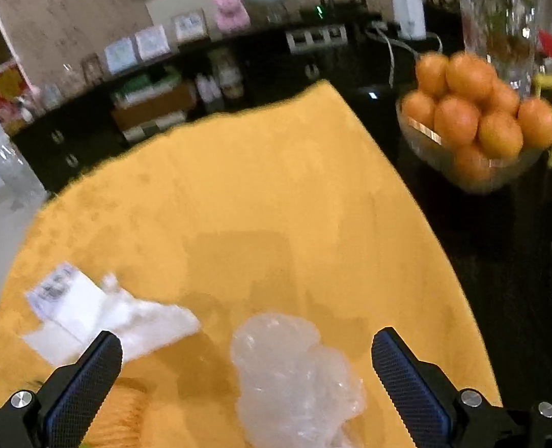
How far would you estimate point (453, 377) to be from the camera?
0.537 ft

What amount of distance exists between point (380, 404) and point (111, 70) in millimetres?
1368

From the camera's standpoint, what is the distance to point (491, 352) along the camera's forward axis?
175mm

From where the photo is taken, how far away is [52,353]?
0.613 feet

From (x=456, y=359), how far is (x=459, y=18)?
4.951 ft

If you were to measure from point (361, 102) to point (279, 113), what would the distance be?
138mm

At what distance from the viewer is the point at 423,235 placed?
0.251 meters

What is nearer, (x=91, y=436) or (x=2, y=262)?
(x=91, y=436)

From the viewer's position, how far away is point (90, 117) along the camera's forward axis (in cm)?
110.5

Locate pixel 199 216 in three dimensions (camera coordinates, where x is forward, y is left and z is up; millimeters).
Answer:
(344, 85, 9)

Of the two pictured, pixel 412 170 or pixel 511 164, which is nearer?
pixel 511 164

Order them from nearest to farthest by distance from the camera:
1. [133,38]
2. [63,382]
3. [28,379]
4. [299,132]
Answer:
[63,382], [28,379], [299,132], [133,38]

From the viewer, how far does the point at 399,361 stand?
88 mm

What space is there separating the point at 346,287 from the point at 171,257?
0.175 metres

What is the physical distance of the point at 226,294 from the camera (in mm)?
261

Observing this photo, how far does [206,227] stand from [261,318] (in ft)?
0.581

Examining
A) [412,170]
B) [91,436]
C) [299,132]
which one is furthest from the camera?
[299,132]

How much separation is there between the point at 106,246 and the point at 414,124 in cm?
37.2

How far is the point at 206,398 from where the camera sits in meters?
0.196

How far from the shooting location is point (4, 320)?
28.2 cm

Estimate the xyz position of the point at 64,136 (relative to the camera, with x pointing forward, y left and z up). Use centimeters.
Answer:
(110.8, 90.7, 40.6)

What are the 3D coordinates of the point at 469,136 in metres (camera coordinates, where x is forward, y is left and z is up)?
(0.241, -0.179, 0.082)

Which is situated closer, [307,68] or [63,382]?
[63,382]
